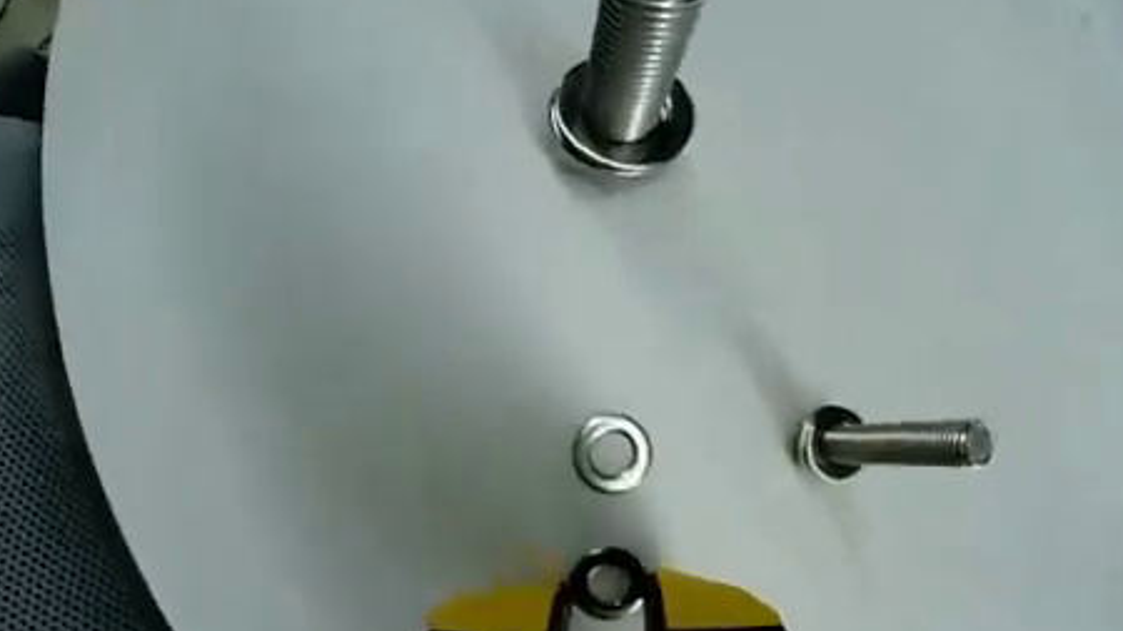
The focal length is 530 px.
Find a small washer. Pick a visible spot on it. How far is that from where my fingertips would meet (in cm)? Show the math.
Where the fingertips would meet: pixel (619, 563), depth: about 12.8 cm
Small washer: pixel (610, 435), depth: about 13.1 cm
Ahead = object depth - fingertip depth = 13.1 - 12.8 = 0.3 cm
Right of the fingertips: about -0.3 cm
Down from the fingertips: about -3.4 cm
Distance = sqrt(ahead^2 + right^2 + down^2) = sqrt(0.3^2 + (-0.3)^2 + (-3.4)^2) = 3.4 cm
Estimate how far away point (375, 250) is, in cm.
13.3
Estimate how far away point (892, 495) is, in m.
0.134
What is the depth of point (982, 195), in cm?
15.3
